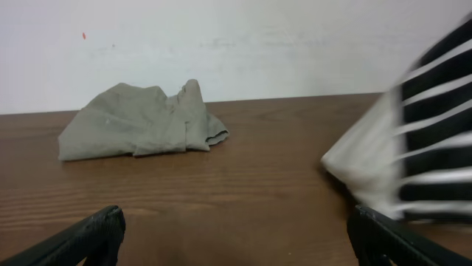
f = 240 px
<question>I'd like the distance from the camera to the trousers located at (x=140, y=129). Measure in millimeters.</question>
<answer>420mm</answer>
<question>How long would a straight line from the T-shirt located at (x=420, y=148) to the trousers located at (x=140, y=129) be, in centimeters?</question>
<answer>39.9cm</answer>
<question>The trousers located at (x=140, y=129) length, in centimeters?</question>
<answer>24.3cm</answer>
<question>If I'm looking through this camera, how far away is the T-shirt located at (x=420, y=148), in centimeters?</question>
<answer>23.4cm</answer>
